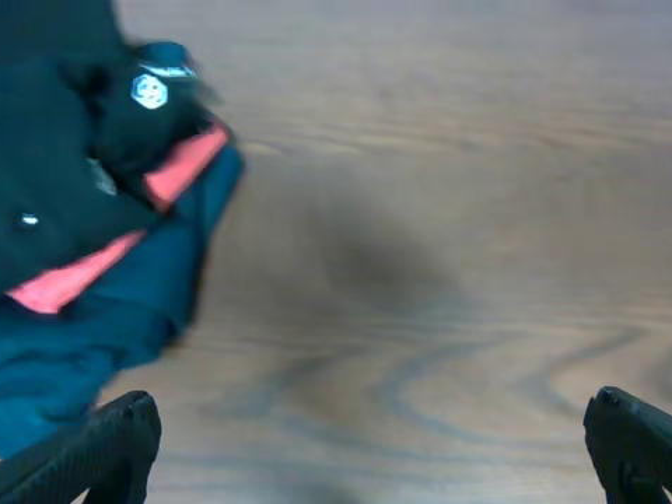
[INFO] range to the spot at pixel (x=102, y=108): 27.5 cm
[INFO] the spot at pixel (x=21, y=226) z-depth: 25.1 cm
[INFO] the spot at pixel (x=546, y=151) distance to camera: 41.1 cm
[INFO] est. distance the spot at pixel (x=21, y=226) to the spot at pixel (x=625, y=207): 44.1 cm
[INFO] which farther the spot at pixel (x=640, y=478) or the spot at pixel (x=140, y=312): The spot at pixel (x=140, y=312)
[INFO] the spot at pixel (x=625, y=207) or the spot at pixel (x=69, y=403) farther away: The spot at pixel (x=625, y=207)
[INFO] the spot at pixel (x=546, y=151) ↔ the spot at pixel (x=140, y=312) distance: 36.5 cm
[INFO] the spot at pixel (x=102, y=108) ↔ the spot at pixel (x=69, y=403) distance: 18.5 cm
